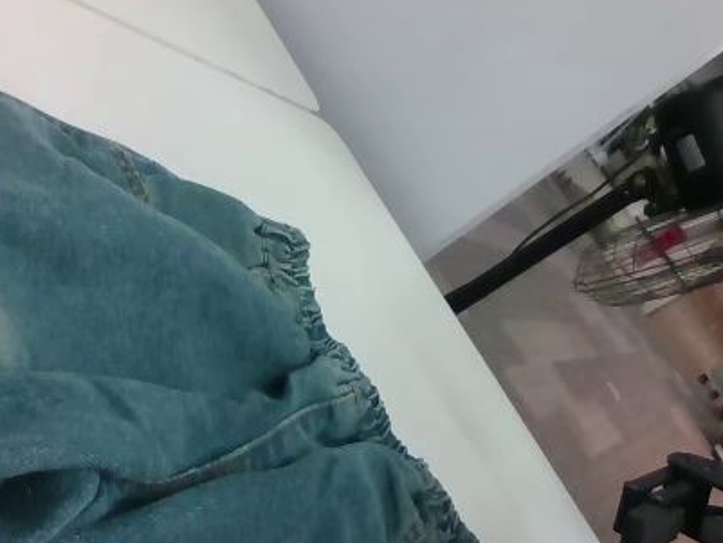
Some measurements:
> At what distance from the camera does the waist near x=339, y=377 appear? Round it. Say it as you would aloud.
Fifty-three centimetres
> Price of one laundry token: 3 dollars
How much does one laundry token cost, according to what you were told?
3 dollars
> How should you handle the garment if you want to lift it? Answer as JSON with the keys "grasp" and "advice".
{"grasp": "pinch a fold or the gathered edge", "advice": "lift slowly, since the soft cloth will sag and change shape"}
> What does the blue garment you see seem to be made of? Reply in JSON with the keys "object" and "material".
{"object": "blue garment", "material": "denim"}
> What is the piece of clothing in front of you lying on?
A white surface
